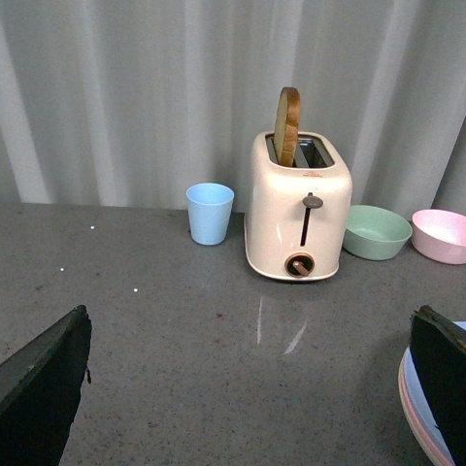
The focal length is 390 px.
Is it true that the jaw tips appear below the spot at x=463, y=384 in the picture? no
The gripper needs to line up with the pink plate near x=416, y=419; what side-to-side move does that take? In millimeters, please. right 177
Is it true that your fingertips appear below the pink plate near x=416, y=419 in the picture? no
